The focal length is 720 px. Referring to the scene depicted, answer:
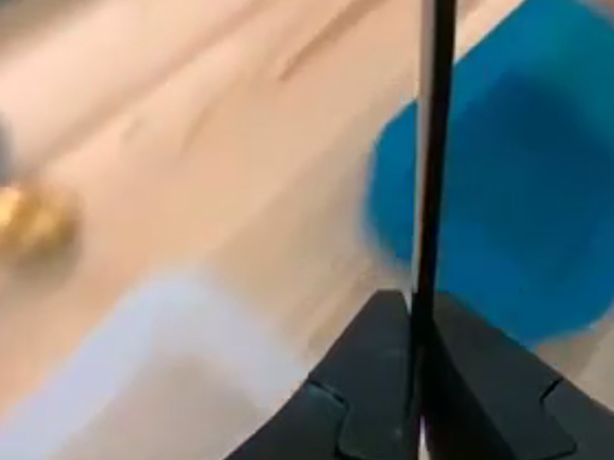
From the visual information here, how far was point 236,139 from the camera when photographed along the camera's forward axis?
384 mm

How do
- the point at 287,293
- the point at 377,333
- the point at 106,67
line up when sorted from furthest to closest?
the point at 106,67 → the point at 287,293 → the point at 377,333

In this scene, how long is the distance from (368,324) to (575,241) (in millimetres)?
332

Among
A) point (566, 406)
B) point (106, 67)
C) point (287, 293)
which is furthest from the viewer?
point (106, 67)

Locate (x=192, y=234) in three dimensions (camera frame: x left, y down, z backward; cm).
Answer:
(5.6, 0.2, -35.5)

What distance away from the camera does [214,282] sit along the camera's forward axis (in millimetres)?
345

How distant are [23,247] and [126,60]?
12.1cm

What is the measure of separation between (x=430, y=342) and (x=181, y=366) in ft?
0.83

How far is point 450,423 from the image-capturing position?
0.266 feet

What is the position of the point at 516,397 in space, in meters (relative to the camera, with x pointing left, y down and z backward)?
(-0.021, 0.017, -0.070)

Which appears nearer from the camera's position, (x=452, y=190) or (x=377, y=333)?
(x=377, y=333)

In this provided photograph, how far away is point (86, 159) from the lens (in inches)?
14.24

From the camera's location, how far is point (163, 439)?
12.19 inches

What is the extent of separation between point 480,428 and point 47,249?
302 mm

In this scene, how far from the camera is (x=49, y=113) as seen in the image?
36.9cm

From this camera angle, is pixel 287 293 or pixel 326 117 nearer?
pixel 287 293

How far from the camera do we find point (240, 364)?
33.0cm

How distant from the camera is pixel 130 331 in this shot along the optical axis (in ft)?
1.08

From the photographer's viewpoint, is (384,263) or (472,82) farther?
(472,82)

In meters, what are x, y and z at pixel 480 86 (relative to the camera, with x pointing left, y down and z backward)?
(-0.107, -0.088, -0.428)

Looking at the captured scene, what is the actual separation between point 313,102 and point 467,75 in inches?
3.69

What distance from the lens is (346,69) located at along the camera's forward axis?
1.379 ft

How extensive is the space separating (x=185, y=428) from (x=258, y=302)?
66mm
